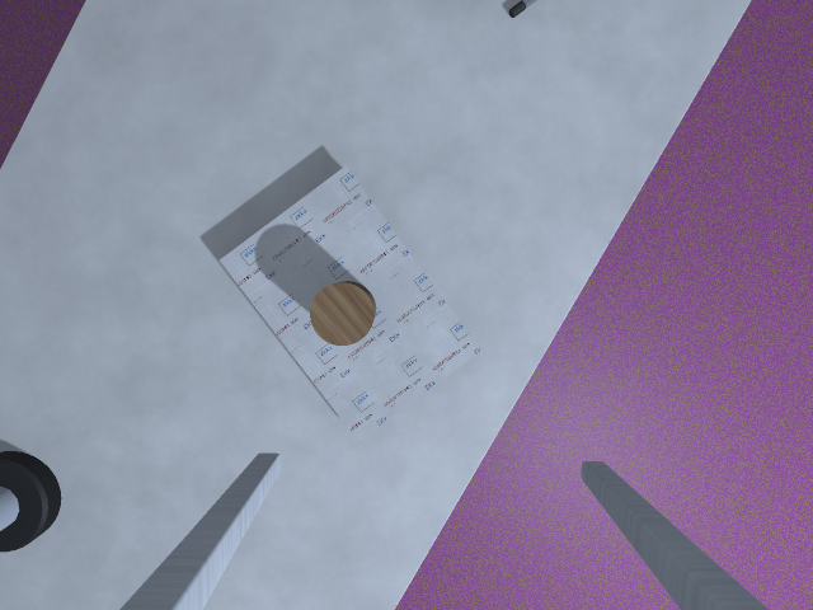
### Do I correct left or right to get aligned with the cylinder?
Left

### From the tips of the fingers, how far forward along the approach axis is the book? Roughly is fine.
11 inches

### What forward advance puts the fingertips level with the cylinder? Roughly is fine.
9 inches

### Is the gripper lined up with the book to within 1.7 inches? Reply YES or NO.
NO

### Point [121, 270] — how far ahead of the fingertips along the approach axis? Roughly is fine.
12 inches

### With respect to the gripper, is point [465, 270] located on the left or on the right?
Right

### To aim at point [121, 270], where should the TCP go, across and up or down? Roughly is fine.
Left by 11 inches and up by 2 inches

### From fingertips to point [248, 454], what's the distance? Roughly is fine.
14 inches

